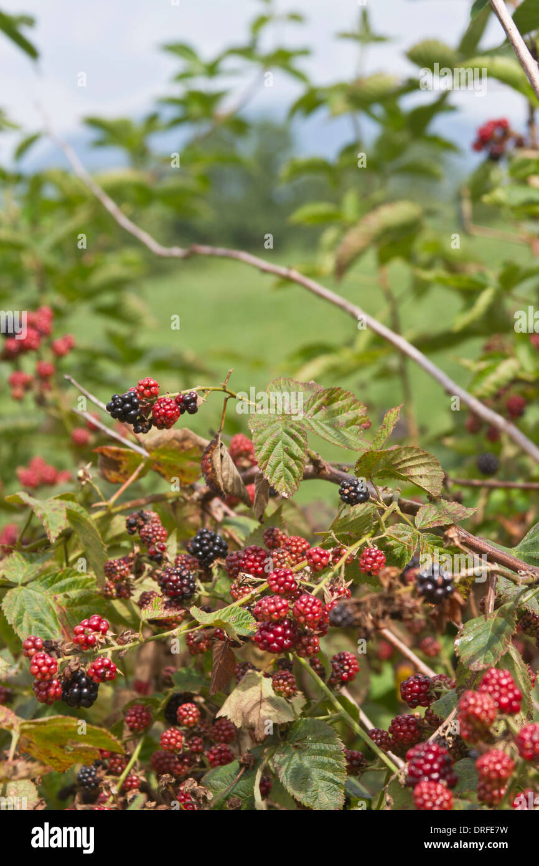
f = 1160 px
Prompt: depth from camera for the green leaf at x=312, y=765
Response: 59.5 centimetres

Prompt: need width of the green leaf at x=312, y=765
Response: 3.5 centimetres

